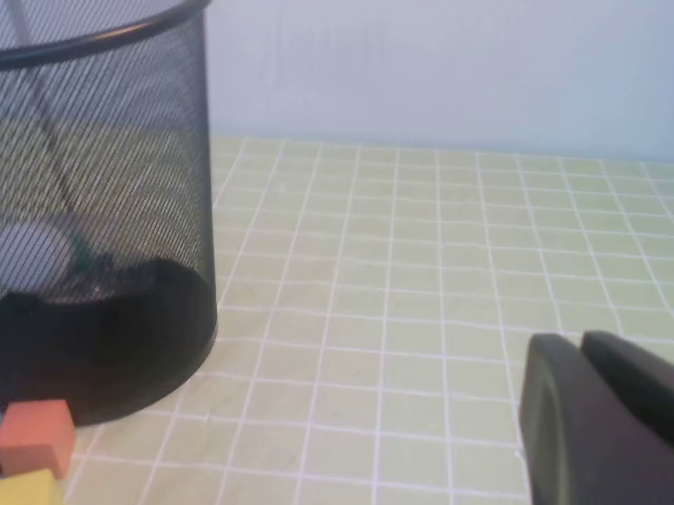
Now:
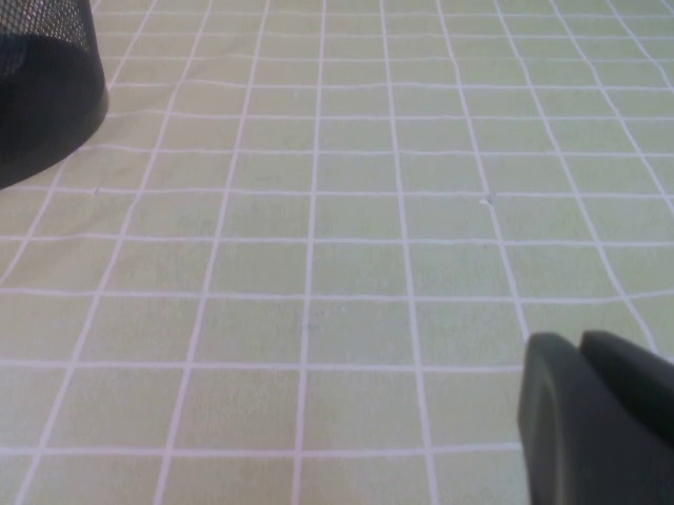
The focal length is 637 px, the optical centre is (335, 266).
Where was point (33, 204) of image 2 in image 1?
[160, 428]
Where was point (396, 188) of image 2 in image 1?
[445, 434]
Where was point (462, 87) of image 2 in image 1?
[503, 328]
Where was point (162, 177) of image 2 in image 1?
[258, 407]
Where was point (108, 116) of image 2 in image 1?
[217, 340]
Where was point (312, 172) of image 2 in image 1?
[377, 410]
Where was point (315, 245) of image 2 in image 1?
[378, 487]
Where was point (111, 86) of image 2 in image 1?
[219, 308]
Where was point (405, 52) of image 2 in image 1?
[457, 285]
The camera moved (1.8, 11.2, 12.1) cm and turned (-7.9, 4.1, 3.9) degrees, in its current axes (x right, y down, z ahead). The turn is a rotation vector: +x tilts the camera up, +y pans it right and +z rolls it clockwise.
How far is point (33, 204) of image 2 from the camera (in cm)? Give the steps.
Match in image 1: (160, 428)
Lens distortion: small
Without the rotation = (160, 428) rotated by (7.9, -4.1, -3.9) degrees = (124, 352)
Disparity in y = 352 − 204 = 148 px
Pixels from centre = 352 − 266 = 86 px
Depth = (focal length × move down − pixels from centre × move ahead) ÷ disparity = (637 × 11.2 − 86 × 12.1) ÷ 148 = (7134.4 − 1040.6) ÷ 148 = 6093.8 ÷ 148 = 41.2 cm
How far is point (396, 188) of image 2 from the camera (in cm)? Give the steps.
Match in image 1: (445, 434)
Lens distortion: small
Without the rotation = (445, 434) rotated by (7.9, -4.1, -3.9) degrees = (404, 336)
Disparity in y = 336 − 188 = 148 px
Pixels from centre = 336 − 266 = 70 px
Depth = (focal length × move down − pixels from centre × move ahead) ÷ disparity = (637 × 11.2 − 70 × 12.1) ÷ 148 = (7134.4 − 847) ÷ 148 = 6287.4 ÷ 148 = 42.5 cm
